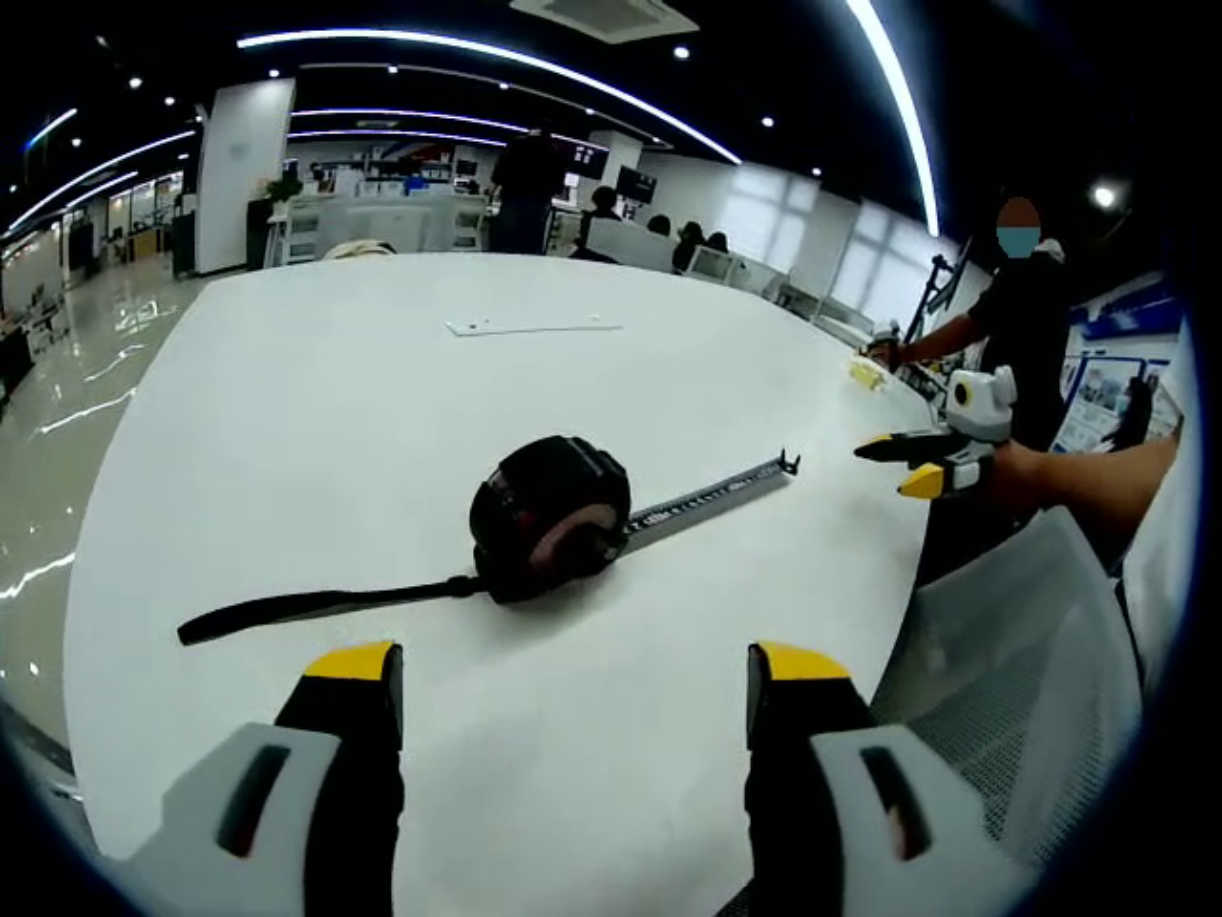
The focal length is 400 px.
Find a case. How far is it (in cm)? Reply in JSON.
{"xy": [550, 518], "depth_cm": 18.0}
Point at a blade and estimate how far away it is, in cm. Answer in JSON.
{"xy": [711, 493], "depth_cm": 32.8}
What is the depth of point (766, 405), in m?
0.556
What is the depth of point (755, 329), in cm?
103.6
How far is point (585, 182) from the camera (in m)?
3.621
